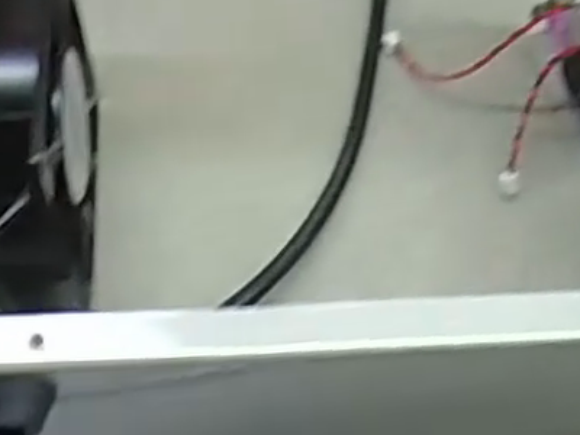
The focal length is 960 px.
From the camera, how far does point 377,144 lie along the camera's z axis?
47.6 centimetres

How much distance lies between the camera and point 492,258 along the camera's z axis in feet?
1.458

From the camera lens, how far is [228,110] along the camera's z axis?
48.1cm

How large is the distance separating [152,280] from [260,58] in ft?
0.444

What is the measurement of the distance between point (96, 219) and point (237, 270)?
0.228 feet

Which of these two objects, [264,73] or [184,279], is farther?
[264,73]

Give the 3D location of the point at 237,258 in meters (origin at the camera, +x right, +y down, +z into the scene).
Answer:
(-0.025, 0.018, 0.439)

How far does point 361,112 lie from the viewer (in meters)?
0.483

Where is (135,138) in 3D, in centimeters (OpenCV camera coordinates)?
(-7.6, -3.9, 46.7)

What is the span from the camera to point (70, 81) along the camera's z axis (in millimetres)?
393

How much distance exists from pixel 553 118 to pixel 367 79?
9.6cm

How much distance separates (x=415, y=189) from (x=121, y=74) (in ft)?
0.519

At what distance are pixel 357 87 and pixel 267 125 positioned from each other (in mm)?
51

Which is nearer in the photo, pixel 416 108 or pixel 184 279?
pixel 184 279

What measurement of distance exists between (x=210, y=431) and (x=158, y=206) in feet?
0.392

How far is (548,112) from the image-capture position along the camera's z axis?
0.492 meters

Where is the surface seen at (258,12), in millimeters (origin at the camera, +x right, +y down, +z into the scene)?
(-17, -110, 505)

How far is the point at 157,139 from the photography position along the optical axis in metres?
0.469

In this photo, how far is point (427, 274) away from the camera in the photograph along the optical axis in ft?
1.457

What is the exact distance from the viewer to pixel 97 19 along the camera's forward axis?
0.495 metres
